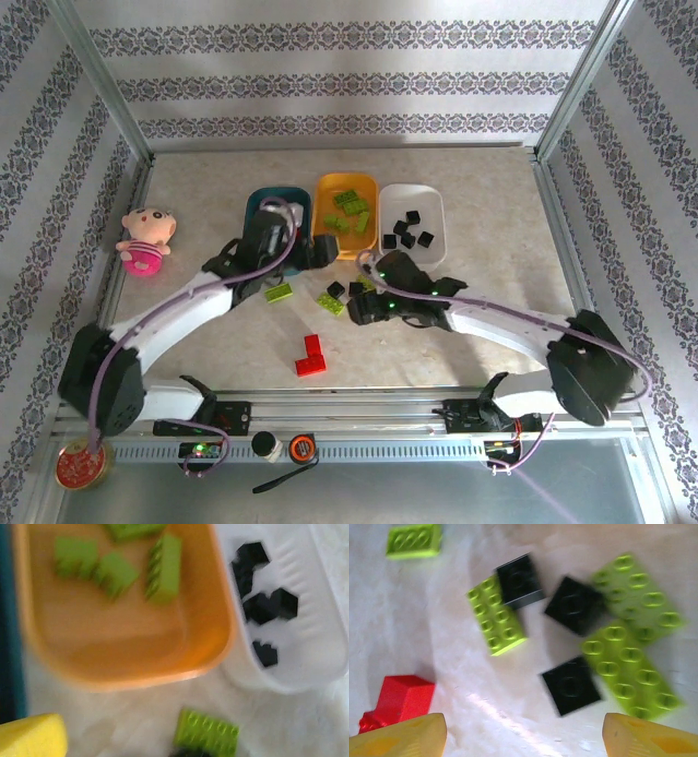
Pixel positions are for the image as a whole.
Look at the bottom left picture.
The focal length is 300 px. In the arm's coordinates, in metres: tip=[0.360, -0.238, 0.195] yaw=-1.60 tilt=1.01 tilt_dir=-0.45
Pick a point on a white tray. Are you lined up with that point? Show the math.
White tray: pixel (320, 658)
Going straight down, the gripper lands at: (86, 745)
Gap right in the picture ≈ 0.254 m
Gap up in the picture ≈ 0.108 m
Picture right, in the arm's axes = (cos(yaw), sin(yaw)) = (cos(-1.60), sin(-1.60)) = (-0.029, -1.000)
Picture up, in the arm's axes = (-sin(yaw), cos(yaw)) = (1.000, -0.029)
Move = gap right × picture right + gap up × picture up = 0.254 × (-0.029, -1.000) + 0.108 × (1.000, -0.029) = (0.101, -0.257) m
Goal = tip + move = (0.360, -0.238) + (0.101, -0.257) = (0.461, -0.495) m
Distance to move = √(0.101² + (-0.257)²) = 0.276 m
Lined up (within 0.02 m)? 0.276 ≥ 0.02, so no
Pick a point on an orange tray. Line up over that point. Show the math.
Orange tray: pixel (117, 658)
Going straight down, the gripper lands at: (86, 745)
Gap right in the picture ≈ 0.014 m
Gap up in the picture ≈ 0.072 m
Picture right, in the arm's axes = (cos(yaw), sin(yaw)) = (cos(-1.60), sin(-1.60)) = (-0.029, -1.000)
Picture up, in the arm's axes = (-sin(yaw), cos(yaw)) = (1.000, -0.029)
Move = gap right × picture right + gap up × picture up = 0.014 × (-0.029, -1.000) + 0.072 × (1.000, -0.029) = (0.072, -0.016) m
Goal = tip + move = (0.360, -0.238) + (0.072, -0.016) = (0.432, -0.254) m
Distance to move = √(0.072² + (-0.016)²) = 0.074 m
Lined up already (within 0.02 m)? 0.074 ≥ 0.02, so no
